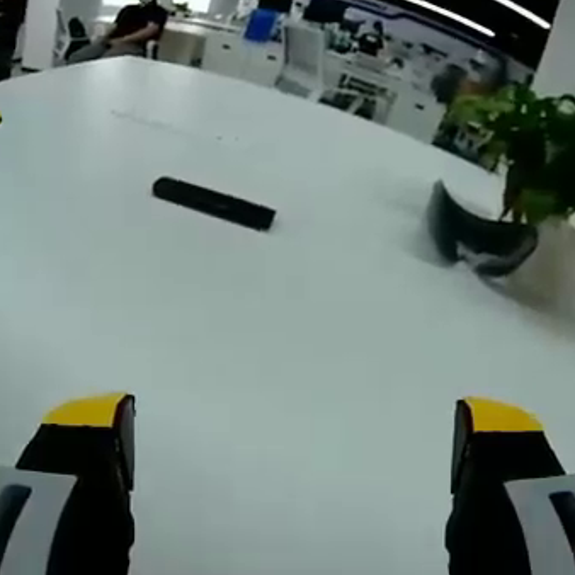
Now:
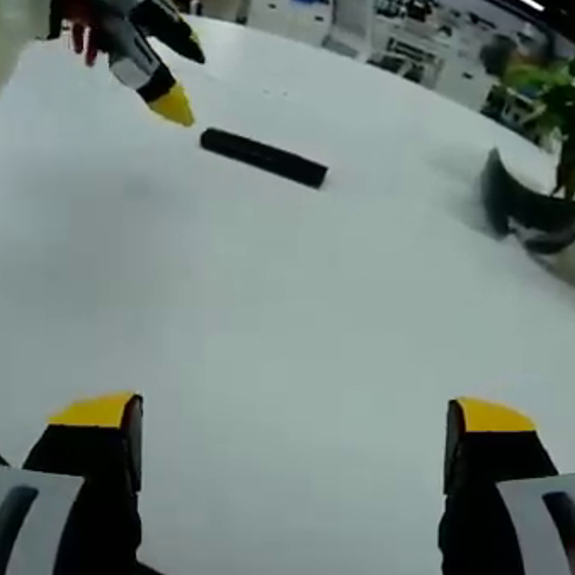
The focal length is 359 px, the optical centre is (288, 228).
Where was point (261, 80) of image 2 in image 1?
[212, 126]
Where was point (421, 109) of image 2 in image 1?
[370, 145]
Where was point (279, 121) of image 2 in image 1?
[230, 167]
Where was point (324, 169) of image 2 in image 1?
[272, 212]
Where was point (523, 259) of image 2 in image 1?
[474, 283]
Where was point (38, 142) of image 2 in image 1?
out of view
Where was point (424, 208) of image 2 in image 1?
[372, 244]
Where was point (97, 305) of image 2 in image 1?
[61, 351]
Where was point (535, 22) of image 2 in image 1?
[486, 48]
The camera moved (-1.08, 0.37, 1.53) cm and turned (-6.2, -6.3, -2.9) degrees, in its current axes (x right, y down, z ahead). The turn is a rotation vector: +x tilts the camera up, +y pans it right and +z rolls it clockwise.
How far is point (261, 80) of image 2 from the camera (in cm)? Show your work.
Same point in image 1: (212, 126)
Lens distortion: too large to triangulate
Depth ≈ 62.7 cm
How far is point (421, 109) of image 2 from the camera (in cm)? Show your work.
Same point in image 1: (370, 145)
Lens distortion: too large to triangulate
Depth ≈ 75.2 cm
